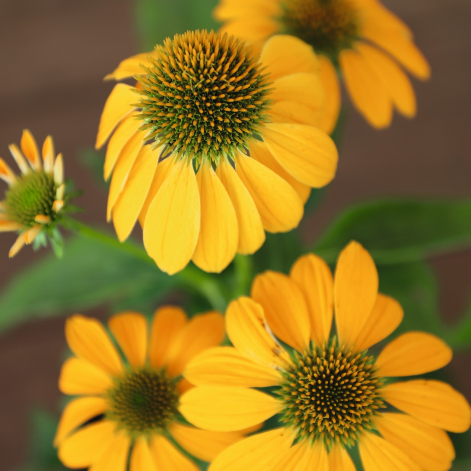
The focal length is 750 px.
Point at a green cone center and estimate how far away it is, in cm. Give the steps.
Location: (143, 401)
Edge pixels: (106, 415), (175, 389)
Size in pixels = sqrt((175 - 106)^2 + (415 - 389)^2) = 74 px
Real size ≈ 2.3 cm
Distance from the camera = focal length * real size / size in pixels = 750 * 2.3 / 74 = 23.3 cm
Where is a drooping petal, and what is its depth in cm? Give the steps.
Location: (173, 220)
Edge pixels: (166, 271), (184, 158)
Size in pixels = sqrt((184 - 166)^2 + (271 - 158)^2) = 114 px
Real size ≈ 3.1 cm
Distance from the camera = focal length * real size / size in pixels = 750 * 3.1 / 114 = 20.4 cm
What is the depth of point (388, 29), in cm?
26.4
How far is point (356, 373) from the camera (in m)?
0.218
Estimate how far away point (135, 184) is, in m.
0.205
